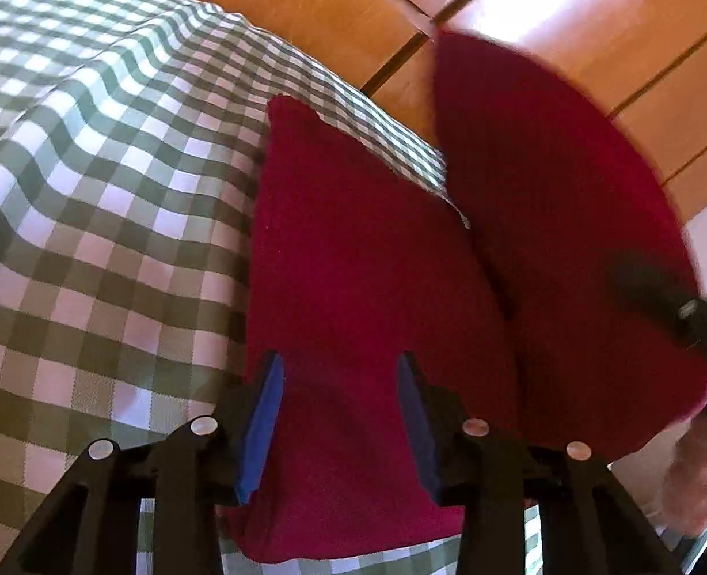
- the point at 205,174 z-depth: 17.6 centimeters
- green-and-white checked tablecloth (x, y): 50,211
